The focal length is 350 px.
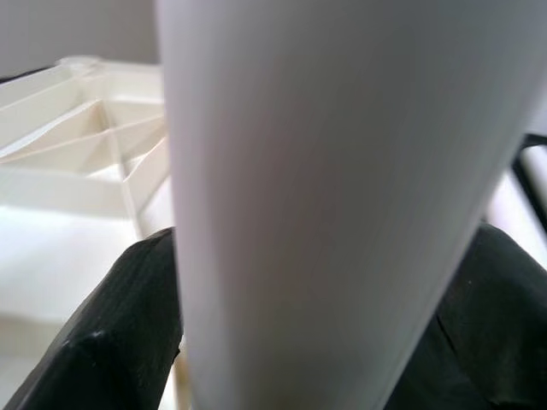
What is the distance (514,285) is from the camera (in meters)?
0.06

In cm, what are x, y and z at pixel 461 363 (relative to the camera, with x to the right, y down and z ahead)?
(4.0, 3.5, 7.3)

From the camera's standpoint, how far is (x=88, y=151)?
269 mm

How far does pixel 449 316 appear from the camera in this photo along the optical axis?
0.232ft

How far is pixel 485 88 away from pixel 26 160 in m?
0.28

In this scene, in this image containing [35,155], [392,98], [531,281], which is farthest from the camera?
[35,155]

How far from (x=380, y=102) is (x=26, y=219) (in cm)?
21.7

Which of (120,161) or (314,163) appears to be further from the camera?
(120,161)

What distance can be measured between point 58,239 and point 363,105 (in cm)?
19.6

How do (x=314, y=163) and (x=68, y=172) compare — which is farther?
(x=68, y=172)

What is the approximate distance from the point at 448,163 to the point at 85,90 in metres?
0.43

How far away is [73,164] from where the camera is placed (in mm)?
256

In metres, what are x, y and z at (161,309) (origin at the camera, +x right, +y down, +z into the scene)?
(-0.023, 0.022, 0.070)

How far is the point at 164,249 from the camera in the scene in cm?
6.8

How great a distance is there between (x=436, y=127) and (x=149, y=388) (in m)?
0.06

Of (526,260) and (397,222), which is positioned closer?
(397,222)

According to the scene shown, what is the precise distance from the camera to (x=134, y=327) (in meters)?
0.06

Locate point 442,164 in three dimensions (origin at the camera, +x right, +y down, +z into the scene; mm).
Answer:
(20, -4, 40)

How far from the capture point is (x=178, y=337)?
0.07 m

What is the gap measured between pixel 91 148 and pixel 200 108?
266 mm

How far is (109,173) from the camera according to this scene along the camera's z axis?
255 mm

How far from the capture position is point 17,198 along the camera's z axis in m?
0.20

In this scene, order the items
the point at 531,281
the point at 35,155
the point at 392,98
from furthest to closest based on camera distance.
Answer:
1. the point at 35,155
2. the point at 531,281
3. the point at 392,98
